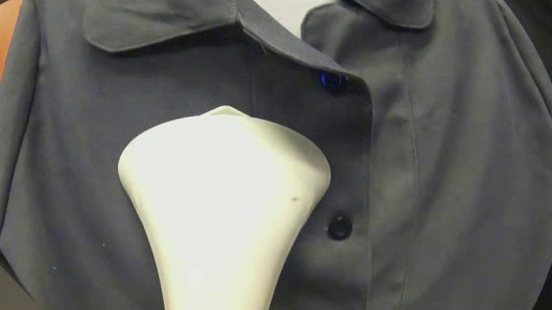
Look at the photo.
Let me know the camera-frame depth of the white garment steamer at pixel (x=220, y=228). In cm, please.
11.9 centimetres
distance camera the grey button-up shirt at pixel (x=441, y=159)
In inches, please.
7.7 inches
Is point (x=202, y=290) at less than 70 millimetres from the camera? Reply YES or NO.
NO
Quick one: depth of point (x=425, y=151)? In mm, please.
195 millimetres
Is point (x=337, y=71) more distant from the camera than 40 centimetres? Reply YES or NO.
NO
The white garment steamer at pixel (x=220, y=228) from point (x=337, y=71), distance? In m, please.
0.105 metres
